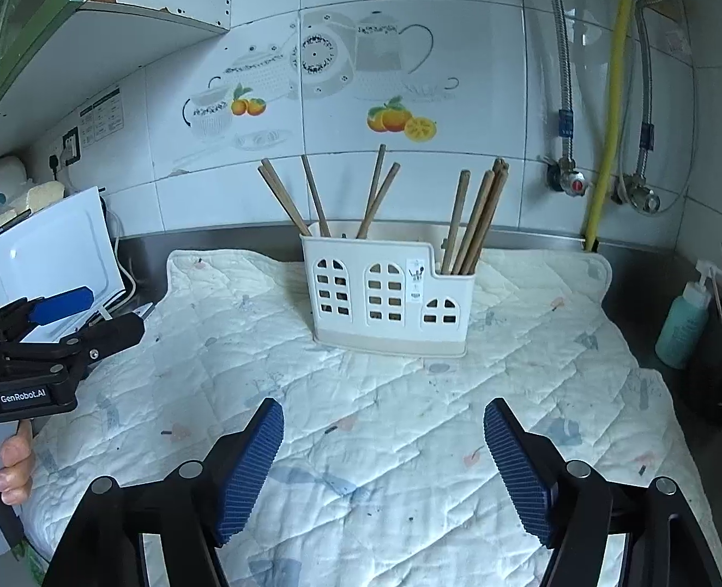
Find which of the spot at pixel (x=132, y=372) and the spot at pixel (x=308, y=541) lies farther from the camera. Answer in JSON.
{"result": "spot at pixel (x=132, y=372)"}

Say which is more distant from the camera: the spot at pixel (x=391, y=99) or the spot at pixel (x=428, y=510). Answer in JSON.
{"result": "spot at pixel (x=391, y=99)"}

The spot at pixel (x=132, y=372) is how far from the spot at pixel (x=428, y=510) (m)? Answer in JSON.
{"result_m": 0.408}

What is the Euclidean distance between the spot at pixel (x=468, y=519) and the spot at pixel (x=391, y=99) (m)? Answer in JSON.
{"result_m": 0.502}

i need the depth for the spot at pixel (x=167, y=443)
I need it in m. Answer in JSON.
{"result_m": 0.278}

